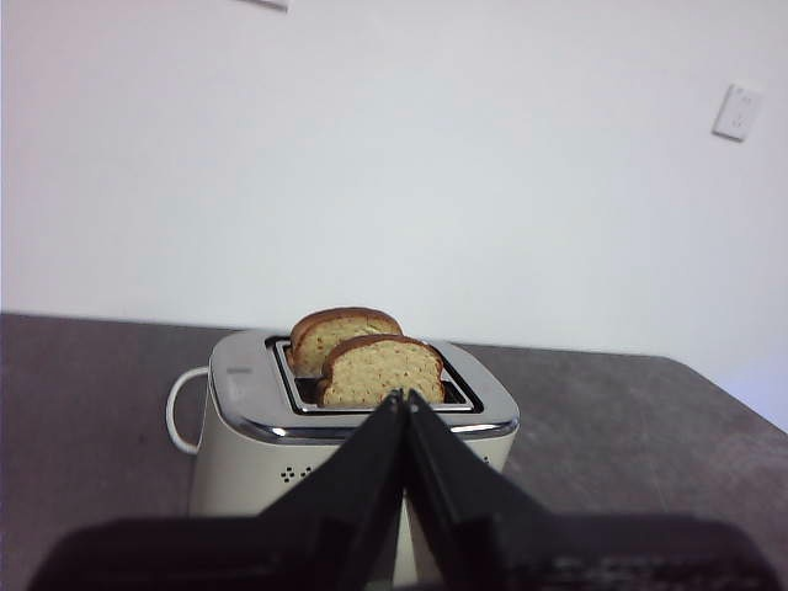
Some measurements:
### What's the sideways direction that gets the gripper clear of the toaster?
right

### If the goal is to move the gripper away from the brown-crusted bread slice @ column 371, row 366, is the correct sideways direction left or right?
right

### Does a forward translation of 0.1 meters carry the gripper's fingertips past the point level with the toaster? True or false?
False.

